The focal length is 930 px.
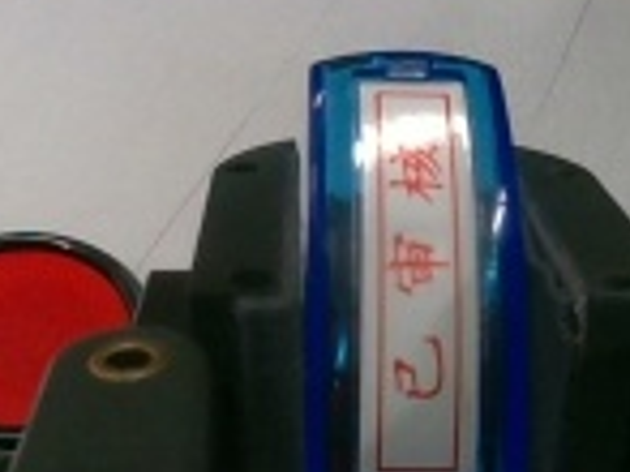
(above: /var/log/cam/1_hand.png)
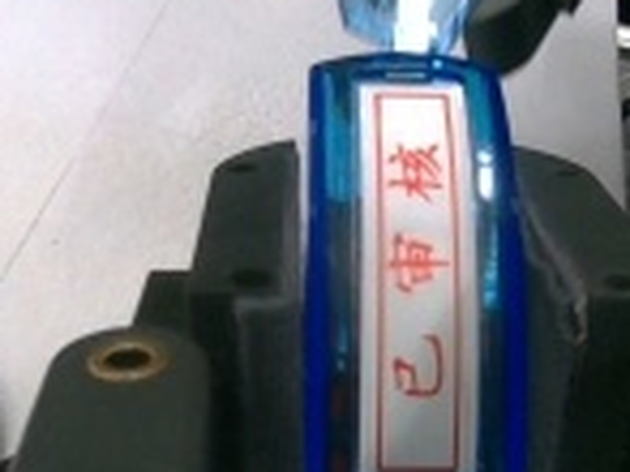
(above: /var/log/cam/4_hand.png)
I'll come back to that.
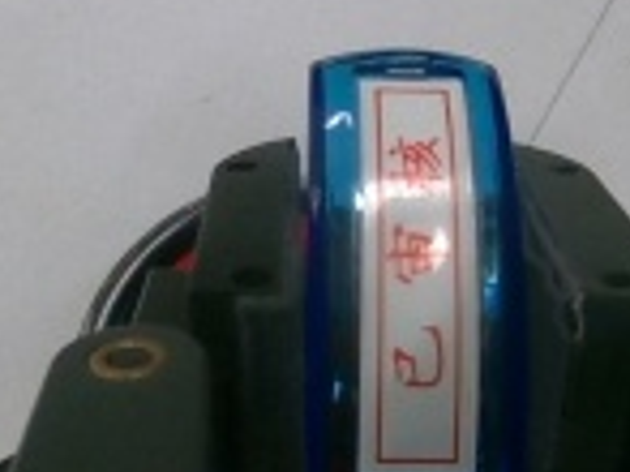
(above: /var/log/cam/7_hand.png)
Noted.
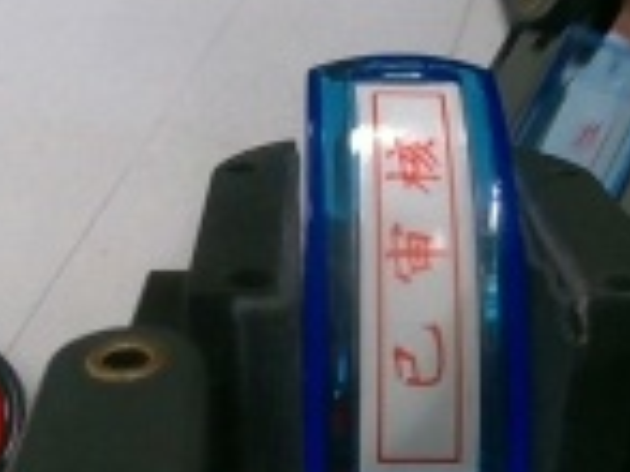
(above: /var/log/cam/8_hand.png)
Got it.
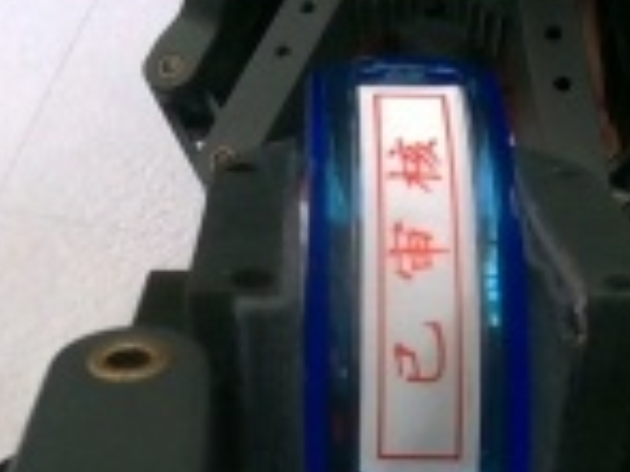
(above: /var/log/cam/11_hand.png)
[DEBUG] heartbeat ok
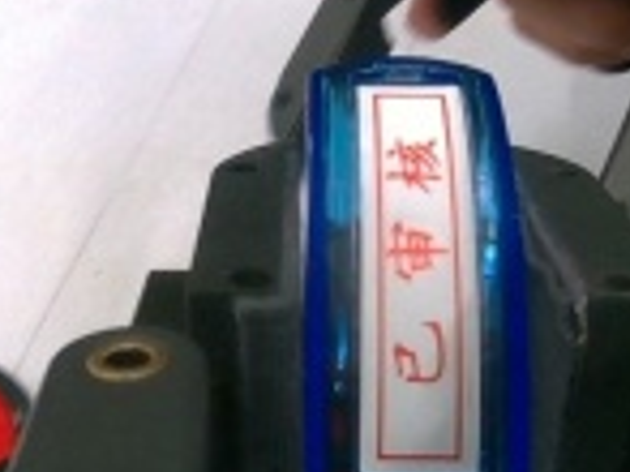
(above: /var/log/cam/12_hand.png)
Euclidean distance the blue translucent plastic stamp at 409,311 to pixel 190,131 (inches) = 12.0
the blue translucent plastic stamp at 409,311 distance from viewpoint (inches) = 3.2
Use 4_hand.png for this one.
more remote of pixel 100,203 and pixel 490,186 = pixel 100,203
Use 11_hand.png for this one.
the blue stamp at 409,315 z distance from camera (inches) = 3.2
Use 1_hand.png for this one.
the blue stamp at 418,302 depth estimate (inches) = 3.1
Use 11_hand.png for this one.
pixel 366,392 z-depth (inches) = 3.2
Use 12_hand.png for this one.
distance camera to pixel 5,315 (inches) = 11.8
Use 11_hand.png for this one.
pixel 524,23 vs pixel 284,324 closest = pixel 284,324
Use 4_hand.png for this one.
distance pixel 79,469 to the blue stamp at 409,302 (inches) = 1.2
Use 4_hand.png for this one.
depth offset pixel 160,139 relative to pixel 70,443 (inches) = 10.8
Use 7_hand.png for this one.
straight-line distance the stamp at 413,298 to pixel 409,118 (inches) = 0.6
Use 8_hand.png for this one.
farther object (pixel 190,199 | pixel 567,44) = pixel 190,199
